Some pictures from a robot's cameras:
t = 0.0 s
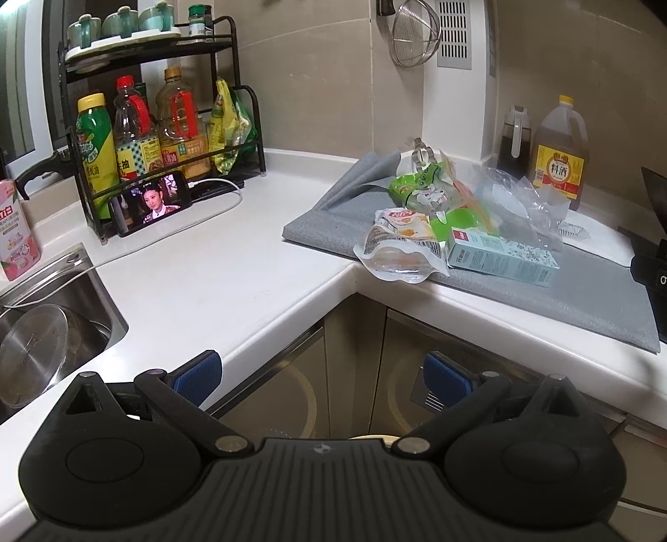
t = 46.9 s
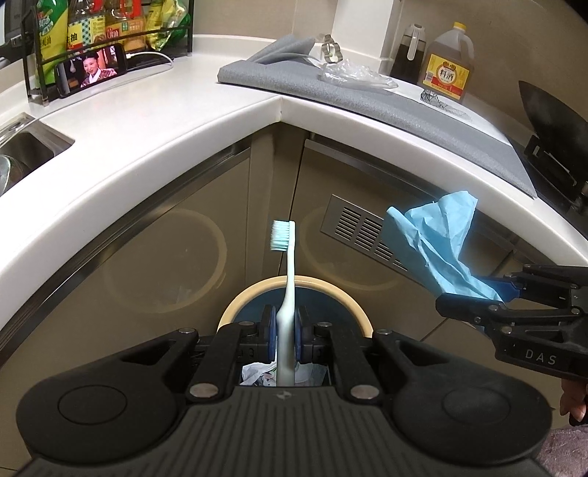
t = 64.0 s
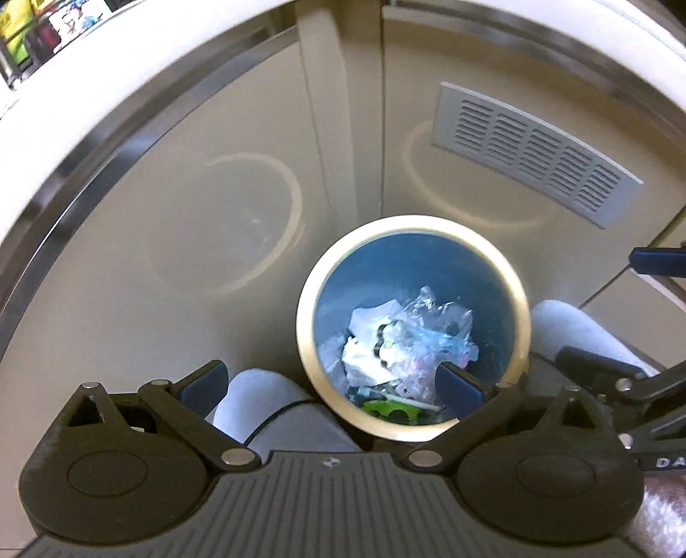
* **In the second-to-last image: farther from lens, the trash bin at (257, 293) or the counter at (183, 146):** the trash bin
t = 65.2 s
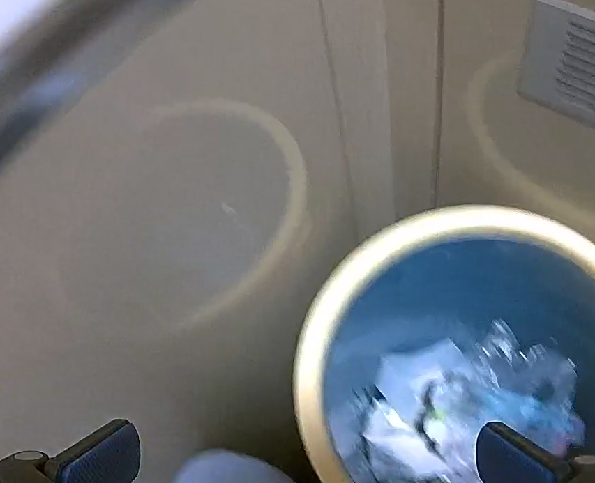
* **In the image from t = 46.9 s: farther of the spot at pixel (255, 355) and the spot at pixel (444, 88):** the spot at pixel (444, 88)
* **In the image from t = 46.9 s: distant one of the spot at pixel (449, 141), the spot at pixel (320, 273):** the spot at pixel (320, 273)
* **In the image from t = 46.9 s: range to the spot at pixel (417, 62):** 56.4 centimeters
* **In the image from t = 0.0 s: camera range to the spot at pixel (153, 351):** 26.4 centimeters
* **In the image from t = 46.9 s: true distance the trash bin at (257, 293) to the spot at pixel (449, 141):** 41.7 centimeters
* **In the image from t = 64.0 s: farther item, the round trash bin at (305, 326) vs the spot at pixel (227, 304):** the round trash bin at (305, 326)
